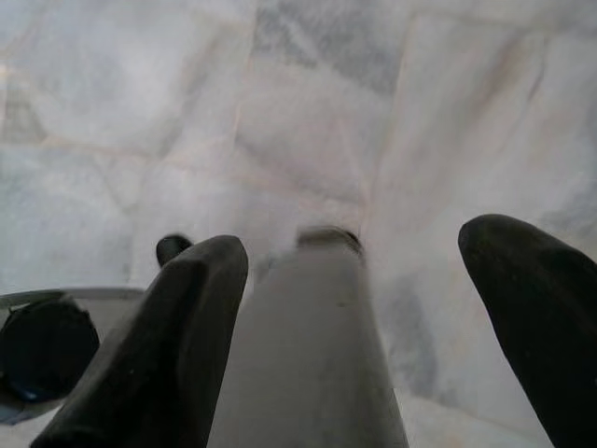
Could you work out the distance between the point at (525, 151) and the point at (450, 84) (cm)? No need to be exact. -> 16 centimeters
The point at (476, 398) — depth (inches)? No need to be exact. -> 25 inches
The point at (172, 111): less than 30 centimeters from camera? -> no
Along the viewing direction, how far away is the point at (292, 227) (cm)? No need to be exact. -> 64 centimeters
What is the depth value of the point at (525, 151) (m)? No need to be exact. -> 0.59 meters
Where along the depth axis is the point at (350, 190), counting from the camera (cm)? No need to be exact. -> 62 centimeters
